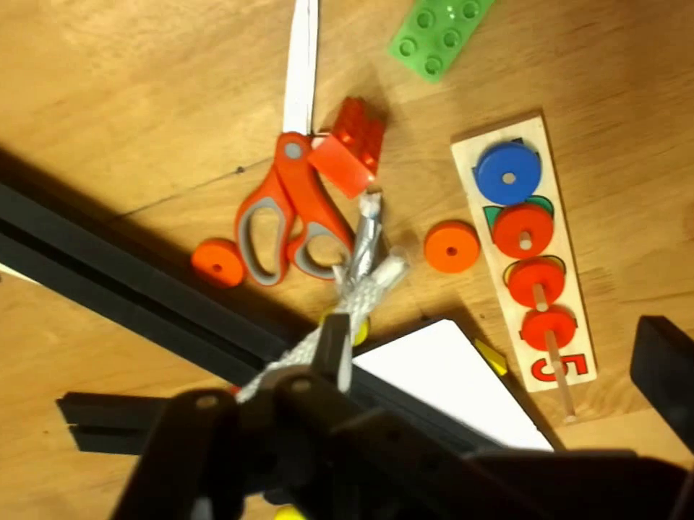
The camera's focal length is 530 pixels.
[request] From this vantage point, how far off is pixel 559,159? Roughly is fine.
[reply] ~12 inches
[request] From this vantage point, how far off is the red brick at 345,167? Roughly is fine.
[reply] ~11 inches
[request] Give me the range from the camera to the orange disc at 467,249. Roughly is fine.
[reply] ~14 inches
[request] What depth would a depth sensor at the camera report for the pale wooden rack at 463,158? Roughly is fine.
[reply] ~12 inches
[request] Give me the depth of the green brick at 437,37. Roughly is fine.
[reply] ~11 inches
